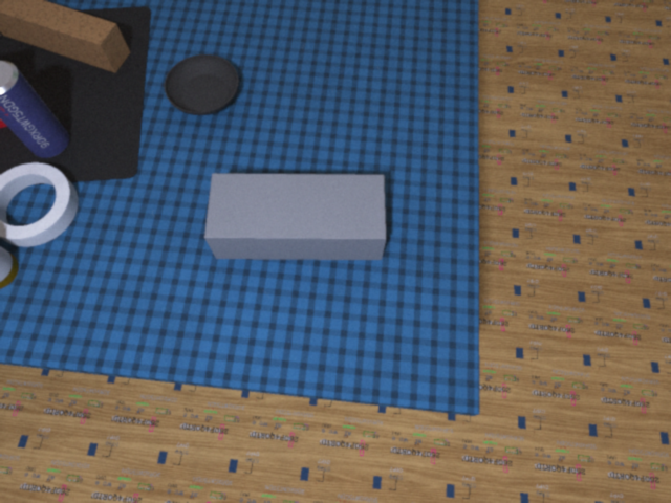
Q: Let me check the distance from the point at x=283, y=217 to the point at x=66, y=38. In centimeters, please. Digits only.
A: 43.6
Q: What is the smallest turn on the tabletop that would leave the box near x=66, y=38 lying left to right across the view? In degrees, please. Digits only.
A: 22
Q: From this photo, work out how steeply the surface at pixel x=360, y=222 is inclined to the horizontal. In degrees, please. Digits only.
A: 0
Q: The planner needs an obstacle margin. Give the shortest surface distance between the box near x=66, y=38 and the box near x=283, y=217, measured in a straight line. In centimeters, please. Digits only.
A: 27.6
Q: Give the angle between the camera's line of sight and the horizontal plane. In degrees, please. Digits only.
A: 67
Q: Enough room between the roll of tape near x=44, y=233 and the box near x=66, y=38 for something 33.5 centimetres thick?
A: No
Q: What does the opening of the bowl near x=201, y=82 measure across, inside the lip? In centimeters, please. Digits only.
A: 10.1
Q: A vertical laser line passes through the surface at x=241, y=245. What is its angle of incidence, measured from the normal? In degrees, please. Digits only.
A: 90
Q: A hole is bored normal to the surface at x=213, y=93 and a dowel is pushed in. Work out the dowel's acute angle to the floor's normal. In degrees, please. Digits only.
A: 0
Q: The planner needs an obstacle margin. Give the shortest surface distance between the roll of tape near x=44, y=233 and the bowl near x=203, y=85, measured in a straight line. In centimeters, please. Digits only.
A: 17.0
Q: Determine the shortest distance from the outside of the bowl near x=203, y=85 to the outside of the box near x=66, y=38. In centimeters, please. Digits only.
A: 9.1
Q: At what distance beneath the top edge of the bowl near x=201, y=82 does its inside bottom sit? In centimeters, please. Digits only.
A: 2.1
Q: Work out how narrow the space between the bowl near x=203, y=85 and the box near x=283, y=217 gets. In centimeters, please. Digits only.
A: 12.4
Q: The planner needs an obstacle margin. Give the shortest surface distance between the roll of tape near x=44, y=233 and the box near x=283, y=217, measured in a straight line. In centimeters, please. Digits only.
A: 19.0
